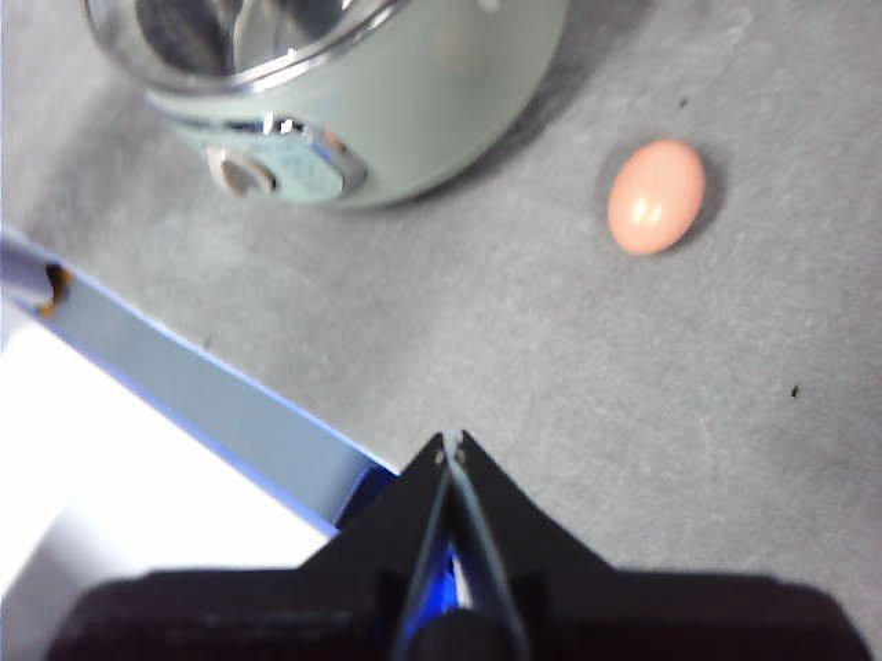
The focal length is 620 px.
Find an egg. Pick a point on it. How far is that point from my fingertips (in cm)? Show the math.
Where the fingertips would meet: pixel (451, 448), depth ≈ 13.4 cm
Egg: pixel (658, 197), depth ≈ 30.1 cm
Ahead = object depth - fingertip depth = 30.1 - 13.4 = 16.7 cm
Right of the fingertips ≈ 10.0 cm
Down from the fingertips ≈ -8.9 cm
Total distance = √(ahead² + right² + down²) = √(16.7² + 10.0² + (-8.9)²) = 21.4 cm
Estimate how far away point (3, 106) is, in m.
0.581
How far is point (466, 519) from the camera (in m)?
0.101
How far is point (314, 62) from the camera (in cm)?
26.3
